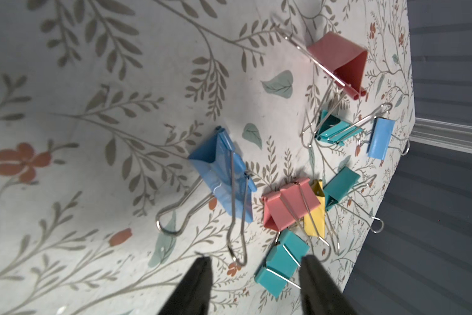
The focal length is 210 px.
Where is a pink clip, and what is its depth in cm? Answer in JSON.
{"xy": [278, 219], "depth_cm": 15.6}
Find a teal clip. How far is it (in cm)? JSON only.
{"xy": [274, 274], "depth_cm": 18.0}
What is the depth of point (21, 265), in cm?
7.8
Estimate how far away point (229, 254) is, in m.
0.154
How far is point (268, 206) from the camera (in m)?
0.157
